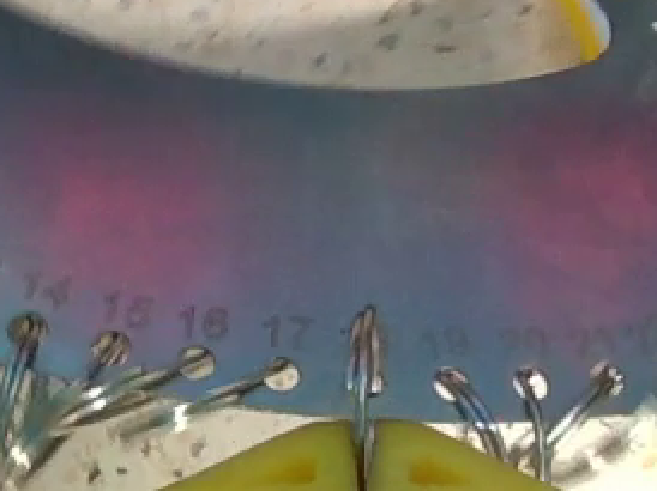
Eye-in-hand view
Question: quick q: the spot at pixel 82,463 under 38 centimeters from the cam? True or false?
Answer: true

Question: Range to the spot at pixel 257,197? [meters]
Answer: 0.121 meters

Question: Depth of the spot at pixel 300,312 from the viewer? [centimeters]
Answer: 11.2 centimeters

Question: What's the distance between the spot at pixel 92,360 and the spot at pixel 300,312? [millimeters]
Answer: 24 millimeters

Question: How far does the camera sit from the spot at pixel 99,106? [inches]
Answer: 5.0 inches

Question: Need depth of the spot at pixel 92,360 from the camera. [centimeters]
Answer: 10.5 centimeters

